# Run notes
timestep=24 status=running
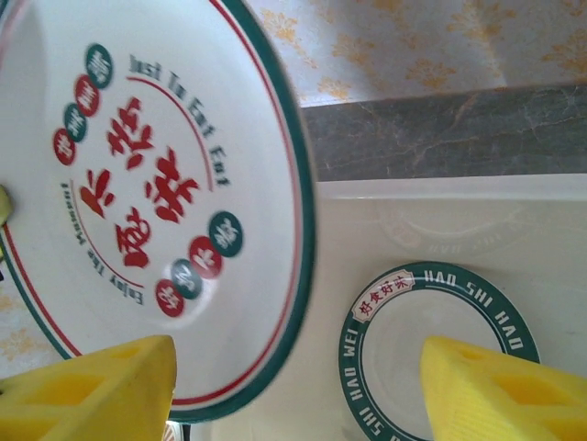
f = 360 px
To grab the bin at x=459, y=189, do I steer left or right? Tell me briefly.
That's right.
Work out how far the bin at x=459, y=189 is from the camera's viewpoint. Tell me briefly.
Maybe 0.201 m.
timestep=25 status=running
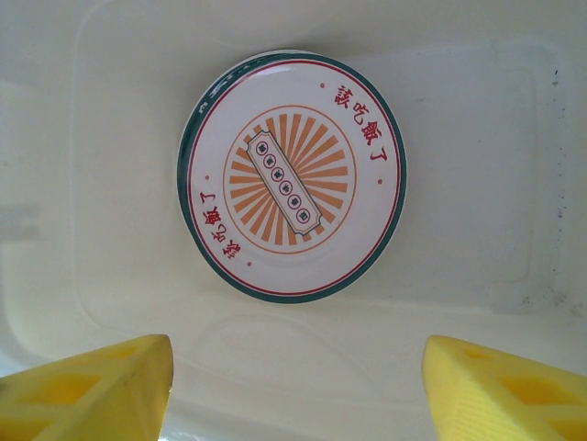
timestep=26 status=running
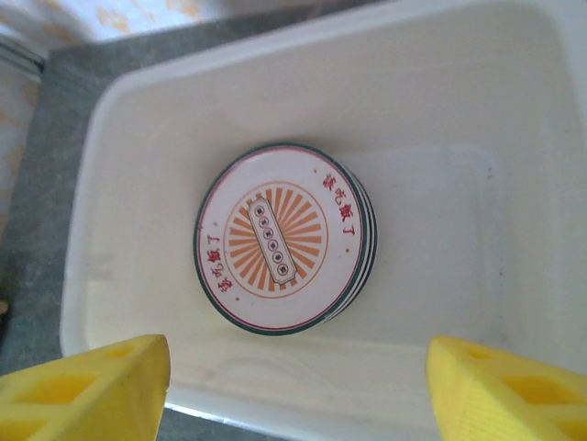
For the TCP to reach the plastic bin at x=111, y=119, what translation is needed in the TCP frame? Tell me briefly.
Should be 0.147 m to the left, 0.019 m up and 0.217 m forward.
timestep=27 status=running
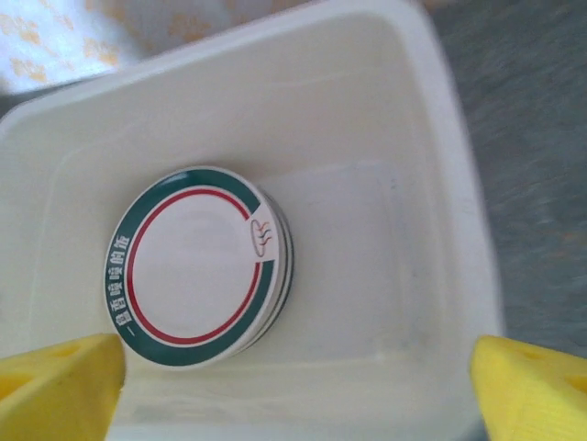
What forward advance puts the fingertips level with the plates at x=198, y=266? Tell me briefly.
Roughly 0.214 m ahead of the tips.
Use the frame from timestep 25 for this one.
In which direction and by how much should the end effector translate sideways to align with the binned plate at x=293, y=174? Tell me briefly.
Close to 0.003 m to the left.
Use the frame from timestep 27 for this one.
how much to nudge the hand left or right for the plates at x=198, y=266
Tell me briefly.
0.093 m to the left, roughly.
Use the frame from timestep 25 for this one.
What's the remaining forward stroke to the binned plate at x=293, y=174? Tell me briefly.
About 0.183 m, forward only.
